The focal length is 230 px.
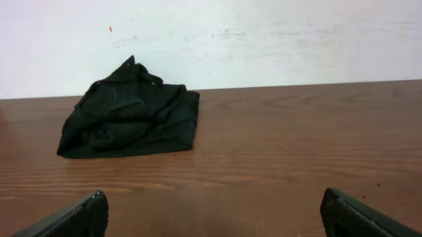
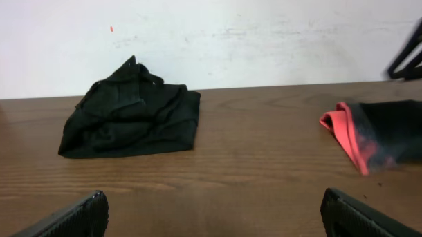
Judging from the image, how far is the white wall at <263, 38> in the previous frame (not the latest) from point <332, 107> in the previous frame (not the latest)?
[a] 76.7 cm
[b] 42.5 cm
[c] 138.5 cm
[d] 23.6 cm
[d]
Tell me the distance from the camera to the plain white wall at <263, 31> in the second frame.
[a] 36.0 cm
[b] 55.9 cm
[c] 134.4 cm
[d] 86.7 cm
[b]
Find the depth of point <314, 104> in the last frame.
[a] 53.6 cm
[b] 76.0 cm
[a]
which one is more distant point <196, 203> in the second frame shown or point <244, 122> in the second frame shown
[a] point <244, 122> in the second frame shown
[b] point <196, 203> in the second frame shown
[a]
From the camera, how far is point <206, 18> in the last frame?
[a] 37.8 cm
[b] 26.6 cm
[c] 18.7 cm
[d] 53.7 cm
[d]
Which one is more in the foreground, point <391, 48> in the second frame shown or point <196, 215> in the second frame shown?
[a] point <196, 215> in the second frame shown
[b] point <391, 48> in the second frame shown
[a]
